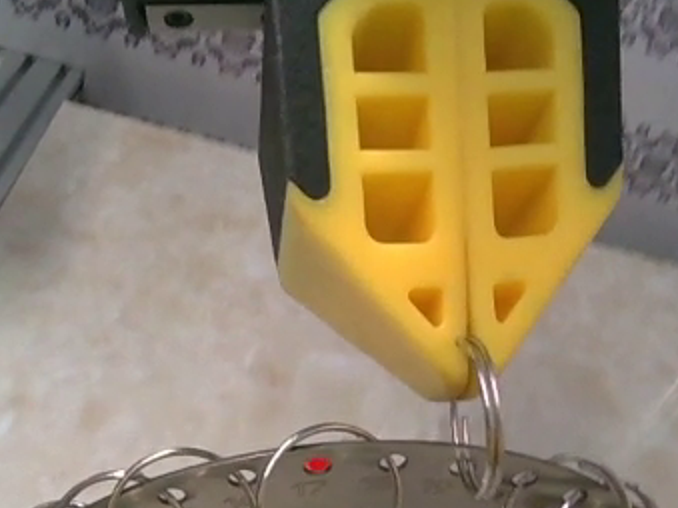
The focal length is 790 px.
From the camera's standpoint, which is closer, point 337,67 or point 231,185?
point 337,67

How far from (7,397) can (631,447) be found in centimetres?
39.7

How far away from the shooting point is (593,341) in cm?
62.0

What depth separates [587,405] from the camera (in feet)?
1.81

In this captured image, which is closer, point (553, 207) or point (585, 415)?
point (553, 207)

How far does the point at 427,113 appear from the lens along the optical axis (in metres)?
0.11

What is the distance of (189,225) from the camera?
1.899 ft

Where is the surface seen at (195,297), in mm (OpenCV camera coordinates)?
(-94, 29, 516)

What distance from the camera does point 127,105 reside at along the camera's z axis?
738 millimetres

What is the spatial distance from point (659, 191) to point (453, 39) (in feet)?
2.47

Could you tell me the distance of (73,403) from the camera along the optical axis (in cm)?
41.6

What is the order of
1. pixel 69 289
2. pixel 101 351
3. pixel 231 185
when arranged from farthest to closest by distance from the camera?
1. pixel 231 185
2. pixel 69 289
3. pixel 101 351

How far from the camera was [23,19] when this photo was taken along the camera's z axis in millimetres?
692

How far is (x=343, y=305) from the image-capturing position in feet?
0.40

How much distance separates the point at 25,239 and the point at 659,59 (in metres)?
0.56

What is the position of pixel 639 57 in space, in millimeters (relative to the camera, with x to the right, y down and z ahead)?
(270, -177, 719)

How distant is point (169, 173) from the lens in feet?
2.06

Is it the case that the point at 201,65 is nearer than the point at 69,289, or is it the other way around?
the point at 69,289

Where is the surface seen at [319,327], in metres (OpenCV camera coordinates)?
(-0.014, 0.050, 0.530)

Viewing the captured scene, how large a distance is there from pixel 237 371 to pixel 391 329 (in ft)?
1.21

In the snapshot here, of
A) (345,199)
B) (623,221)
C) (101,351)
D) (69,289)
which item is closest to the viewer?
(345,199)

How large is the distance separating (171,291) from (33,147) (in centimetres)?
18.0

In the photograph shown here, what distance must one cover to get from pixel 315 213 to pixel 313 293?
0.066 feet
